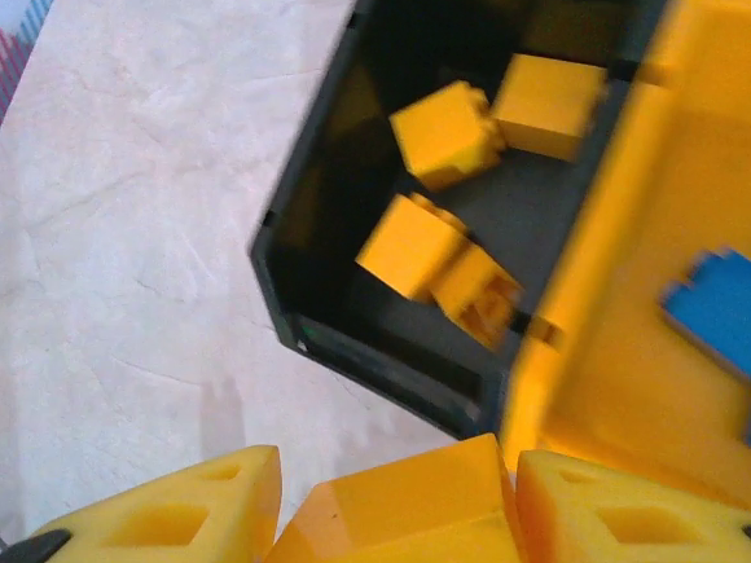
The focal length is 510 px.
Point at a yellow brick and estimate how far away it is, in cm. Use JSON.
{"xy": [417, 236], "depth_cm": 23.2}
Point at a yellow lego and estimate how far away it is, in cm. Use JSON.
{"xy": [448, 139], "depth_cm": 23.2}
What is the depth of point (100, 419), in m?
0.34
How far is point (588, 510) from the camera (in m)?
0.07
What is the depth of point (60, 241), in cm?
38.5
